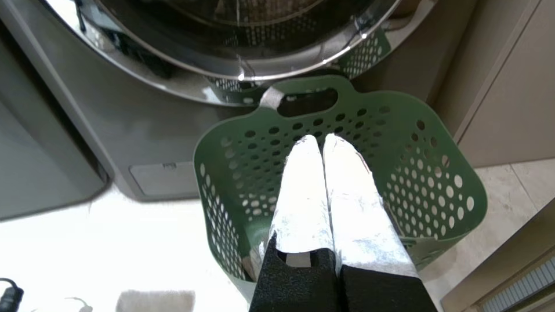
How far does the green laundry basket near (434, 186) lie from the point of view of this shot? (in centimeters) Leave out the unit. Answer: 62.1
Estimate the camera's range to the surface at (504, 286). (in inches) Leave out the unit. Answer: 20.7
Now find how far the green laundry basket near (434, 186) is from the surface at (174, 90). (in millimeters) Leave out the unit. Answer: 448
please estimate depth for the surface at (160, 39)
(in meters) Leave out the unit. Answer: 0.510
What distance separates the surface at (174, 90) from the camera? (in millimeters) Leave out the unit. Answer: 570
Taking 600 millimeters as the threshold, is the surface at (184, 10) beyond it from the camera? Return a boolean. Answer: False
